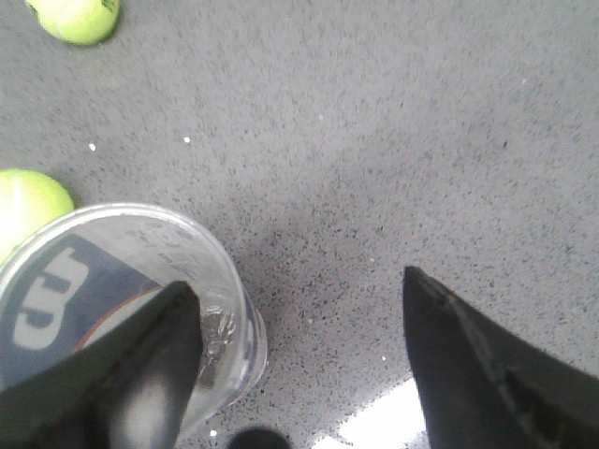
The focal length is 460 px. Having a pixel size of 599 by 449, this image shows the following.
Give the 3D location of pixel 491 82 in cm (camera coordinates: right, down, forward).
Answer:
(16.5, -10.4, 39.8)

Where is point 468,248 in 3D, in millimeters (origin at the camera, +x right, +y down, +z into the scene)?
(129, 34, 353)

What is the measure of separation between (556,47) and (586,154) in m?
0.10

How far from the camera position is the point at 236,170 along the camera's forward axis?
37.2cm

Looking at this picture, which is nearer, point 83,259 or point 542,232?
point 83,259

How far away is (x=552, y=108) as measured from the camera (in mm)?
390

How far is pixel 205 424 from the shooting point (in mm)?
313

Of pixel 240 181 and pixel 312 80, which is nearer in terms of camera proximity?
pixel 240 181

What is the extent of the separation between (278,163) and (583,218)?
243mm

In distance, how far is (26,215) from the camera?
11.66 inches

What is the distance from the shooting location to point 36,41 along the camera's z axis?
1.340 ft

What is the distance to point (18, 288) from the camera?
0.14 meters

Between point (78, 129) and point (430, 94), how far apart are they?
11.66 inches

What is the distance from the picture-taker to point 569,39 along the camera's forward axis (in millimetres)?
412

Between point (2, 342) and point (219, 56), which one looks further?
point (219, 56)

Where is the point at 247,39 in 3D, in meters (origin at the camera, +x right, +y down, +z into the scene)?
(-0.047, -0.146, 0.411)

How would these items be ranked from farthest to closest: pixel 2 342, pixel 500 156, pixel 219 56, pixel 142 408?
pixel 219 56 → pixel 500 156 → pixel 2 342 → pixel 142 408

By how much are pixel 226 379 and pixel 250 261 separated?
8.37 inches

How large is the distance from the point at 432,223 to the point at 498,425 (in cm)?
29.3

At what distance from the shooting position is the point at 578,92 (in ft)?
1.30

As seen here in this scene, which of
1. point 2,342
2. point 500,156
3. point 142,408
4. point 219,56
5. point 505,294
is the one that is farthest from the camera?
point 219,56

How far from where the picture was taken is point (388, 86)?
15.61 inches

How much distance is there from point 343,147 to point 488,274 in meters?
0.15
